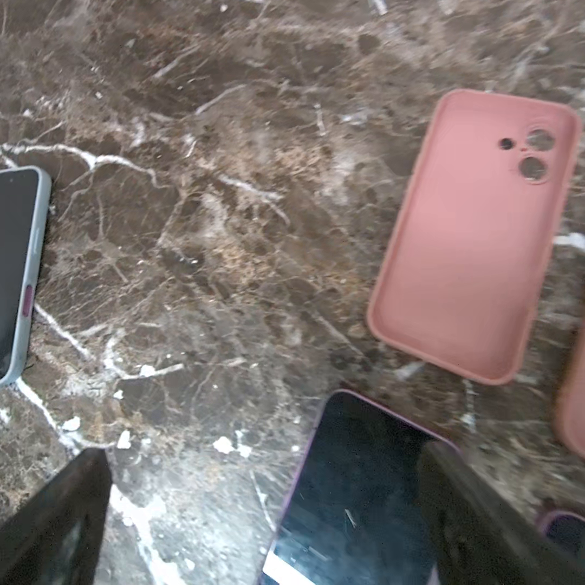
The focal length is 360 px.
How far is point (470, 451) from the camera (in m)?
0.179
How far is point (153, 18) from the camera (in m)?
0.308
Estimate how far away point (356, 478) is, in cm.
18.1
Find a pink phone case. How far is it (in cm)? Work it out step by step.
Pixel: (457, 288)
Endpoints: (436, 364), (514, 96)
Span in pixels = √((514 - 436)² + (364 - 96)²) = 279 px
Physical span ≈ 15.6 cm
Distance = focal length × physical span / span in pixels = 360 × 15.6 / 279 = 20.1 cm
